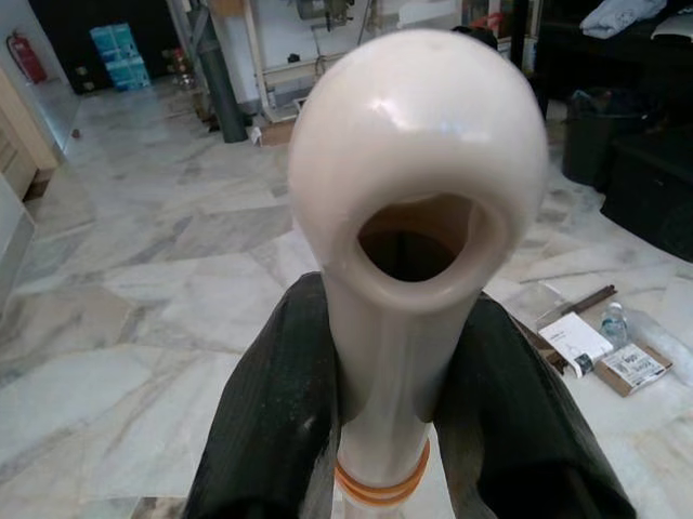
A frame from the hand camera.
the spot at x=149, y=446 depth value	927 millimeters
the spot at x=663, y=263 camera range	1170 millimeters
the spot at x=31, y=387 vs the spot at x=365, y=336 closest	the spot at x=365, y=336
distance from camera to the spot at x=615, y=265	1185 millimeters
direct distance the spot at x=365, y=336–the spot at x=663, y=263	1378 millimeters
